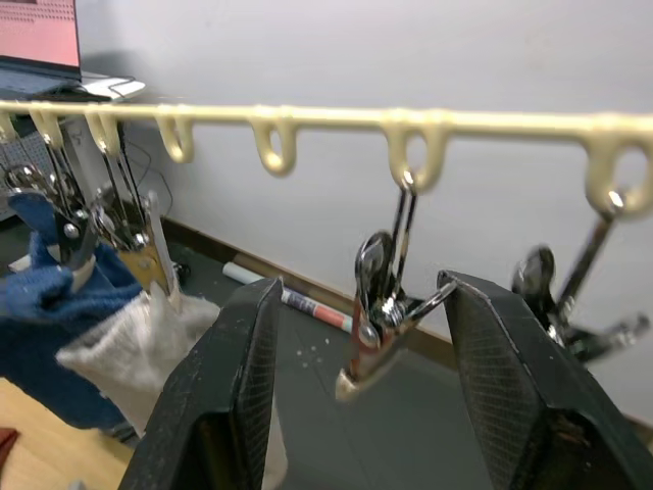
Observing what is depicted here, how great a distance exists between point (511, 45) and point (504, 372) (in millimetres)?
731

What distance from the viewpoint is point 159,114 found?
11.7 centimetres

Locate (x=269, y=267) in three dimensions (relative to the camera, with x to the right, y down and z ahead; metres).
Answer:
(-0.177, 0.087, 1.274)

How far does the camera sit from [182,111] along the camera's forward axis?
0.112 m

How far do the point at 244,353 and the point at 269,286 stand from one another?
0.026 m

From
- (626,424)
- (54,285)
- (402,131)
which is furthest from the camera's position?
(54,285)

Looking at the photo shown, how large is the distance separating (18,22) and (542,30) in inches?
49.44

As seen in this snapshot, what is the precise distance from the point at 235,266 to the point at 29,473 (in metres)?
1.009

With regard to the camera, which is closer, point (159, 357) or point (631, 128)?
point (631, 128)

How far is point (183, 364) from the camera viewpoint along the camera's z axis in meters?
0.068

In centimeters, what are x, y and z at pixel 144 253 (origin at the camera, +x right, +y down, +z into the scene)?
(-7.5, 0.5, 16.4)

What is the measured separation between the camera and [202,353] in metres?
0.069

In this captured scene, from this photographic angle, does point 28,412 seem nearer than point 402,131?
No

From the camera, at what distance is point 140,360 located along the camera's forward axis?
17.4cm

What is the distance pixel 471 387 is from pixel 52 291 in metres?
0.172

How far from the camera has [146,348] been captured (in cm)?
17.3

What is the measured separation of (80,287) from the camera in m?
0.179

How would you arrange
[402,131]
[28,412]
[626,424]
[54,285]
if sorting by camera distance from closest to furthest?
[626,424] → [402,131] → [54,285] → [28,412]

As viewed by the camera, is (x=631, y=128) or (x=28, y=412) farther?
(x=28, y=412)

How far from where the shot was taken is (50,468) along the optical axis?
278 millimetres

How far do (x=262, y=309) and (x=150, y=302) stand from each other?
0.369 feet

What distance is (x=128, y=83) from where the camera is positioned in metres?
1.035

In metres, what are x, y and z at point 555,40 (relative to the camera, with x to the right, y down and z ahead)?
(0.363, -0.315, 0.617)
